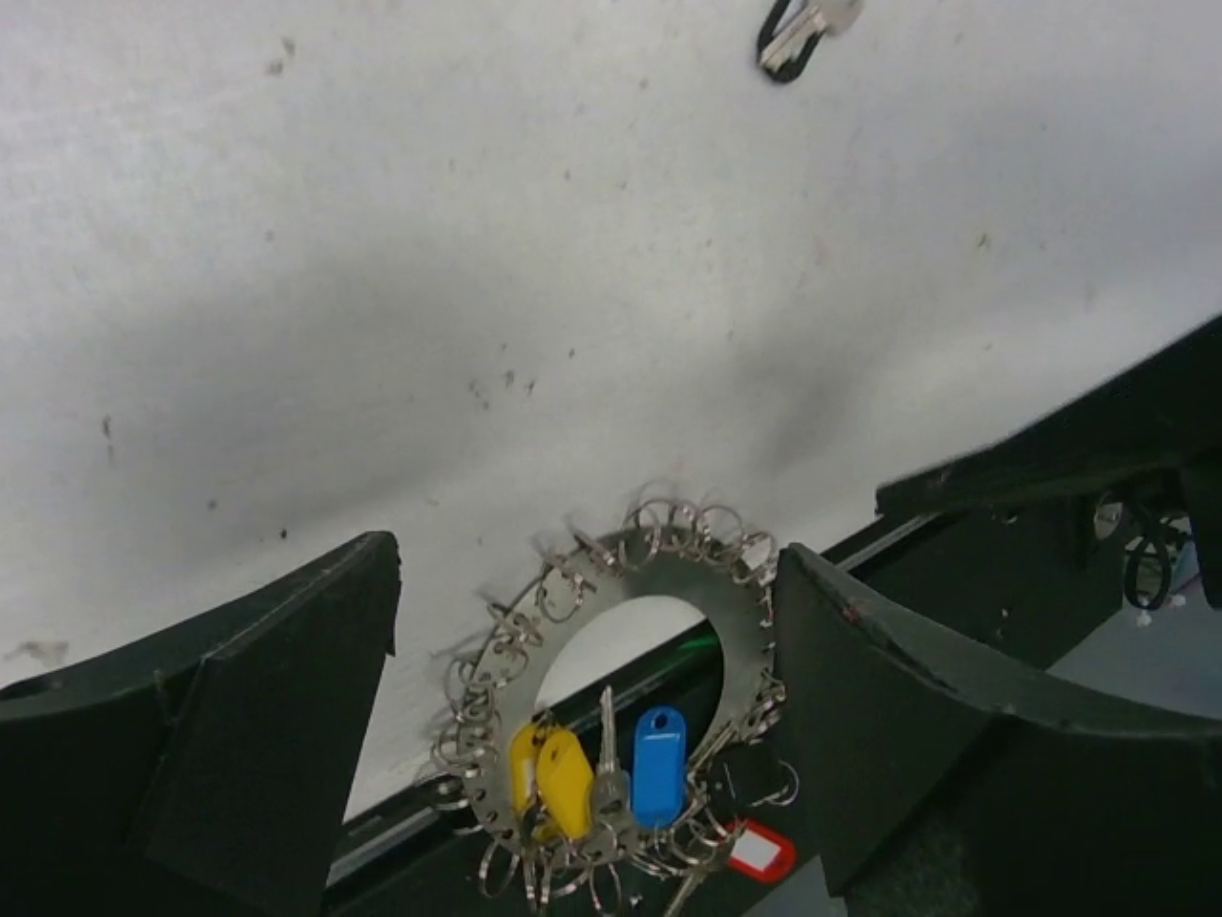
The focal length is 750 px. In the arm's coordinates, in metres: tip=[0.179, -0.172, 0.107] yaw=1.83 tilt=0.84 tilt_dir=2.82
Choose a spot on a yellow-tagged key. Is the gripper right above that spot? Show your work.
Yellow-tagged key: pixel (566, 774)
Spot straight below the gripper: (433, 466)
Offset right in the image ≈ 0.042 m
Offset up in the image ≈ -0.116 m
Image right, in the arm's axes = (cos(yaw), sin(yaw)) = (cos(1.83), sin(1.83)) = (-0.256, 0.967)
Image up, in the arm's axes = (-sin(yaw), cos(yaw)) = (-0.967, -0.256)
Move = offset right · image right + offset up · image up = 0.042 · (-0.256, 0.967) + (-0.116) · (-0.967, -0.256) = (0.101, 0.070) m
Target = tip + move = (0.179, -0.172) + (0.101, 0.070) = (0.280, -0.102) m
Length of the move = √(0.101² + 0.070²) = 0.123 m
Lined up (within 0.02 m)? 0.123 ≥ 0.02, so no
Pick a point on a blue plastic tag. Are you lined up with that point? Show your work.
Blue plastic tag: pixel (659, 749)
Spot straight below the gripper: (433, 466)
Offset right in the image ≈ 0.085 m
Offset up in the image ≈ -0.122 m
Image right, in the arm's axes = (cos(yaw), sin(yaw)) = (cos(1.83), sin(1.83)) = (-0.256, 0.967)
Image up, in the arm's axes = (-sin(yaw), cos(yaw)) = (-0.967, -0.256)
Move = offset right · image right + offset up · image up = 0.085 · (-0.256, 0.967) + (-0.122) · (-0.967, -0.256) = (0.096, 0.113) m
Target = tip + move = (0.179, -0.172) + (0.096, 0.113) = (0.275, -0.059) m
Length of the move = √(0.096² + 0.113²) = 0.148 m
Lined up (within 0.02 m)? 0.148 ≥ 0.02, so no
